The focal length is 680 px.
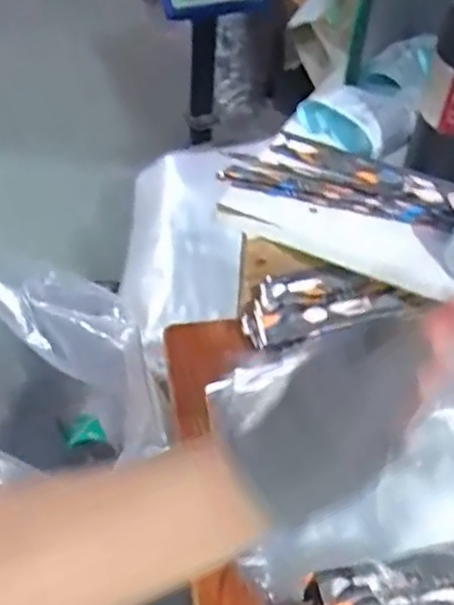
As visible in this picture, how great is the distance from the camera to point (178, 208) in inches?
43.78

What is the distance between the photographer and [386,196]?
590mm

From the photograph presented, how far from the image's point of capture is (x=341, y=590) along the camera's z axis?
0.42m

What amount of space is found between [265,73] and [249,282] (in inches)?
48.62

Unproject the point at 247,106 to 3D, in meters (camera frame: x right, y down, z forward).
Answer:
(0.056, -0.529, 1.832)

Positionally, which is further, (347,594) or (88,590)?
(347,594)

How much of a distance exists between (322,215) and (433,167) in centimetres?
11.2

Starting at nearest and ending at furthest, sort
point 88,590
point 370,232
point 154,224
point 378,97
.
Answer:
point 88,590 → point 370,232 → point 378,97 → point 154,224

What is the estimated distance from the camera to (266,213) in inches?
23.58

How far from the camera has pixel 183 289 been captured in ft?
3.28

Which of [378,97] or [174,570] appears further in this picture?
[378,97]

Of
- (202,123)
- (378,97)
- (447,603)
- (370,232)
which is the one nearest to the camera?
(447,603)

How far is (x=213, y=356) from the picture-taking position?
0.62 meters

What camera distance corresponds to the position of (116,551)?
31.1 centimetres

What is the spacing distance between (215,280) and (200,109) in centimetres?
69.0

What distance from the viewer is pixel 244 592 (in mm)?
468

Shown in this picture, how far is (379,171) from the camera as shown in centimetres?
59.1

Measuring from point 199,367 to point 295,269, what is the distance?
0.12 metres

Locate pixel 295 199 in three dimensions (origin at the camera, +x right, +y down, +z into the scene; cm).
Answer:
(6.1, -9.0, 59.5)

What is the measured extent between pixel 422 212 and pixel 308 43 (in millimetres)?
1188

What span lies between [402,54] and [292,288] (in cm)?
27.6

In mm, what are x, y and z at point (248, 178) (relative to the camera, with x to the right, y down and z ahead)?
(20, -112, 612)

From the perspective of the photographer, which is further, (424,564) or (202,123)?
(202,123)
